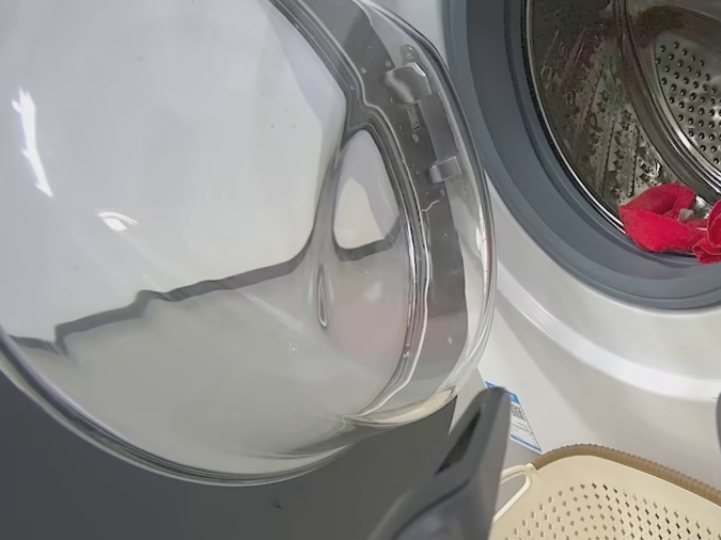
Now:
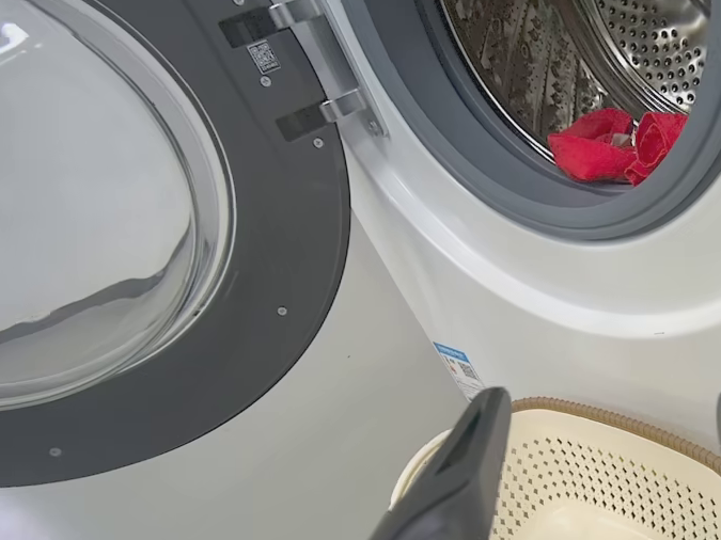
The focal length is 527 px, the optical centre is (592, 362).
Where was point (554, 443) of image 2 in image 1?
[600, 488]
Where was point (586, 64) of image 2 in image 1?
[646, 134]
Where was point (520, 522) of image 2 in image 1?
out of view
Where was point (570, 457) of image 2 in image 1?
[614, 503]
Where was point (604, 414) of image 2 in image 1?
[653, 466]
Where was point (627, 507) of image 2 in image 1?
out of view
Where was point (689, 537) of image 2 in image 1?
out of view
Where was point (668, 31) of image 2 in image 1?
out of view
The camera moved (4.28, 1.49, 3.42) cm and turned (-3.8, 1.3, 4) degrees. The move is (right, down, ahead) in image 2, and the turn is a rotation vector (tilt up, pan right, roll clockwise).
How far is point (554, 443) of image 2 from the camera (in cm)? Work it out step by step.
Match in image 1: (600, 488)
Lens distortion: small
Corrected for the turn = (600, 488) rotated by (3.8, -1.3, -4) degrees = (595, 451)
Disparity in x = 595 − 554 = 41 px
Pixels from centre = 595 − 592 = 3 px
Depth = (focal length × move right − pixels from centre × move ahead) / disparity = (527 × 4.28 − 3 × 3.42) / 41 = (2255.56 − 10.26) / 41 = 2245.3 / 41 = 54.8 cm
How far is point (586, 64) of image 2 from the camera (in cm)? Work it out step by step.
Match in image 1: (646, 134)
Lens distortion: small
Corrected for the turn = (646, 134) rotated by (3.8, -1.3, -4) degrees = (618, 89)
Disparity in x = 618 − 586 = 32 px
Pixels from centre = 618 − 592 = 26 px
Depth = (focal length × move right − pixels from centre × move ahead) / disparity = (527 × 4.28 − 26 × 3.42) / 32 = (2255.56 − 88.92) / 32 = 2166.64 / 32 = 67.7 cm
